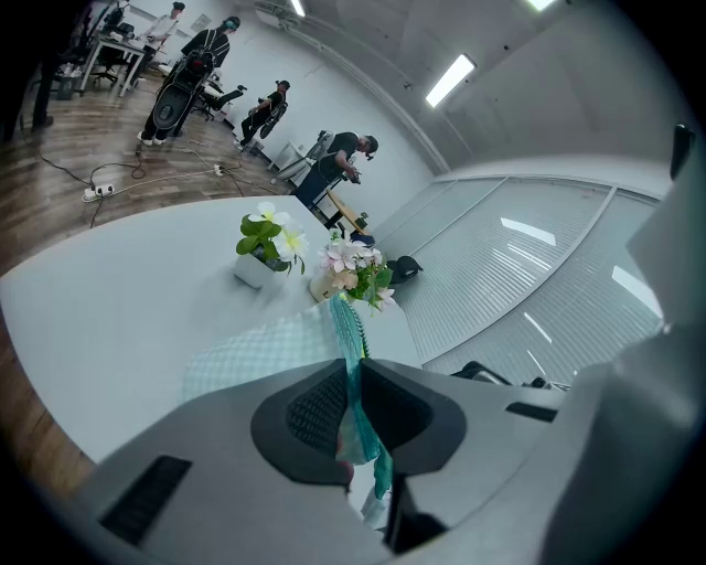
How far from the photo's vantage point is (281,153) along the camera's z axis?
285.0 centimetres

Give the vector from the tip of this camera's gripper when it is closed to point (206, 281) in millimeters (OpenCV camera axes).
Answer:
(-235, -49, 105)

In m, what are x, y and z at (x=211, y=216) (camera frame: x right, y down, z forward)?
(-0.303, -0.135, 0.286)

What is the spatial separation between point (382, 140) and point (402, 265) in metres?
3.117

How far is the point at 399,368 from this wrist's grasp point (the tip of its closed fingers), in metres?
0.029

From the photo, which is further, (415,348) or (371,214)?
(371,214)

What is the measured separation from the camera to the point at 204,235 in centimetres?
25.2

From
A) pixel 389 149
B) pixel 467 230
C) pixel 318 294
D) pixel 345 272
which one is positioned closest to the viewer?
pixel 345 272

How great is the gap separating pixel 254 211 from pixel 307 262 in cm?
22.3

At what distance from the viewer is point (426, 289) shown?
3.681ft

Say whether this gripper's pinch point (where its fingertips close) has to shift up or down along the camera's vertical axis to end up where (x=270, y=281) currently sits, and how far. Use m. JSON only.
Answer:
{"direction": "up", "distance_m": 0.047}

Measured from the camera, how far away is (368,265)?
0.395 metres

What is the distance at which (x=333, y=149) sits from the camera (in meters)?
1.474

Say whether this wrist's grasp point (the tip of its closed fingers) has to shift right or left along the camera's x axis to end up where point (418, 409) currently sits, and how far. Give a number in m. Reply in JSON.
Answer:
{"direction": "right", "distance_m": 0.022}

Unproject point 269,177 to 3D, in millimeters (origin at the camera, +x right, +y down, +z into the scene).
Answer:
(-1565, -1963, 2731)

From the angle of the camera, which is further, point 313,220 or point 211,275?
point 313,220

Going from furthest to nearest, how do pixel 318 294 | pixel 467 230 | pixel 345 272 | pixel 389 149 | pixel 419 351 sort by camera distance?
pixel 389 149 → pixel 467 230 → pixel 419 351 → pixel 318 294 → pixel 345 272

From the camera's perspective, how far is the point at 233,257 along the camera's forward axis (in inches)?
11.28

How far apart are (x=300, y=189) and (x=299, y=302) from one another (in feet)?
5.800

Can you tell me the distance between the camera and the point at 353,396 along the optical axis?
0.098m

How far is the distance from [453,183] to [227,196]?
3.108 m

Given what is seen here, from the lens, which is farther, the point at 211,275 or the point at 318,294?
the point at 318,294

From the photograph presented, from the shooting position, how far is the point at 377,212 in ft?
11.171

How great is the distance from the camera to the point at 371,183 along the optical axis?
3180 mm

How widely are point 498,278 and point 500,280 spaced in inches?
0.85

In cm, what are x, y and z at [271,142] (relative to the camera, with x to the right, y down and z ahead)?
(-169.3, -291.5, 277.8)

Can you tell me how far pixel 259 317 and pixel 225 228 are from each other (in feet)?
0.705
